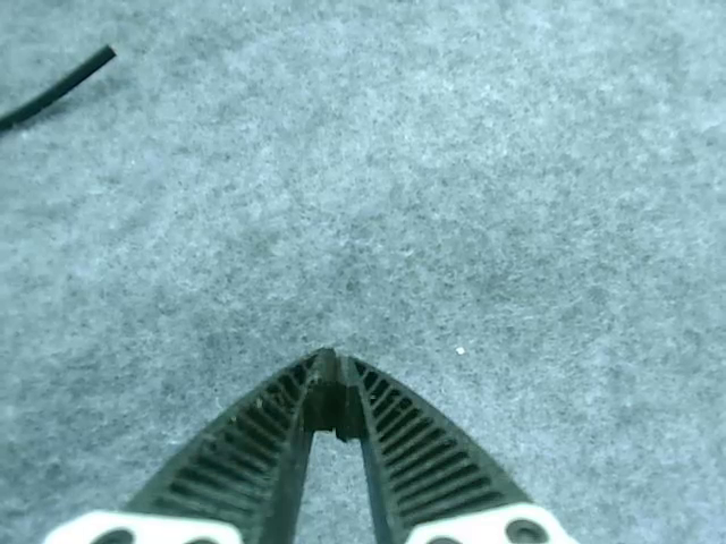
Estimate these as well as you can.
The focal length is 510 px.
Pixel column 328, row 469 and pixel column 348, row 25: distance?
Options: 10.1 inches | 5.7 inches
5.7 inches
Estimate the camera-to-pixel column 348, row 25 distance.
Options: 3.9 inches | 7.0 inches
7.0 inches
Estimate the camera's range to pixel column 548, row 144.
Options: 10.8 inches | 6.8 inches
6.8 inches
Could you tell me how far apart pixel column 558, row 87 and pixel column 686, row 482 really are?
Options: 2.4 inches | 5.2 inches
5.2 inches
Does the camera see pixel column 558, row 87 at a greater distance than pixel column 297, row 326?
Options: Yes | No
Yes
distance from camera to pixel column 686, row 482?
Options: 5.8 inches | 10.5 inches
5.8 inches
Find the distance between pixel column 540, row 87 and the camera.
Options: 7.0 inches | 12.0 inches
7.0 inches
